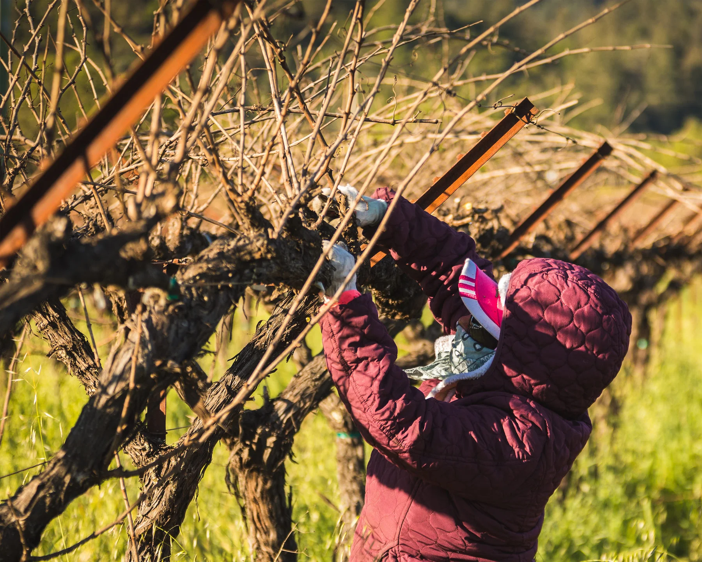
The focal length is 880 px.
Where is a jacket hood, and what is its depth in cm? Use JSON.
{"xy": [557, 338], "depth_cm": 182.1}
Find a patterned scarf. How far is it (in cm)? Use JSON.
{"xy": [453, 358], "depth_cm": 202.3}
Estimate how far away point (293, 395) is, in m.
2.464
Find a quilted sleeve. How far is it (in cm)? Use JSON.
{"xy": [422, 421], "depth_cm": 173.9}
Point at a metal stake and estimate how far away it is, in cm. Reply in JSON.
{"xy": [473, 159], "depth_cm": 204.8}
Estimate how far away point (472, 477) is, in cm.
178.6
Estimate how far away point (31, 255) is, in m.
1.358
